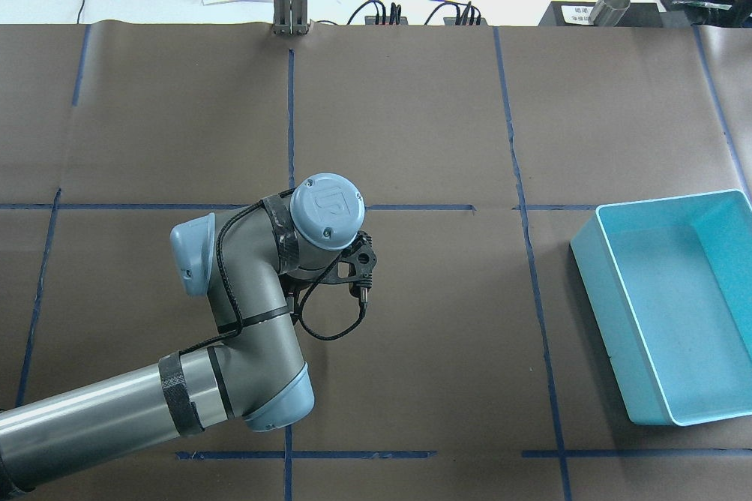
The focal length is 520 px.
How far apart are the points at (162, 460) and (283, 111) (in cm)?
63.0
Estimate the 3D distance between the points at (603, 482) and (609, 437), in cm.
6.5
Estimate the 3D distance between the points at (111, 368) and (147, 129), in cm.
43.3
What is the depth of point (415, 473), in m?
0.752
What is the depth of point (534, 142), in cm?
94.3
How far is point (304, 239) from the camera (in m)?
0.527
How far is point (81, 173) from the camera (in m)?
0.925
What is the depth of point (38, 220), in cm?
88.9
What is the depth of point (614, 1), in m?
1.077
